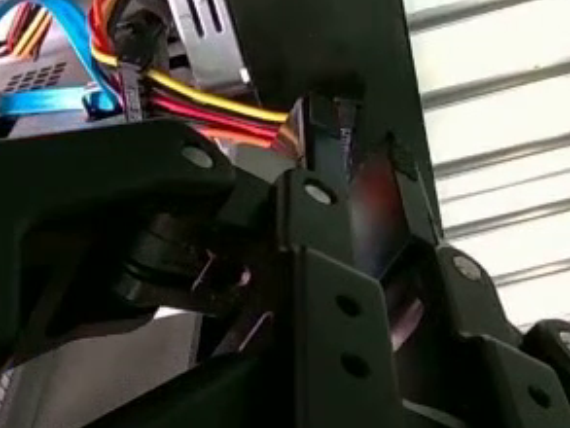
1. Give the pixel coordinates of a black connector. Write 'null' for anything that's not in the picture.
x=318, y=125
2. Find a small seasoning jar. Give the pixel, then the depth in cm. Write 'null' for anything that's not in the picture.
null
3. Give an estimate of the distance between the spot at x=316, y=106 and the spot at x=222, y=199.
5.3 cm
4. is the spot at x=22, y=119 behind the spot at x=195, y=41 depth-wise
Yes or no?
Yes
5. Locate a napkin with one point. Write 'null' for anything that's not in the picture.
null
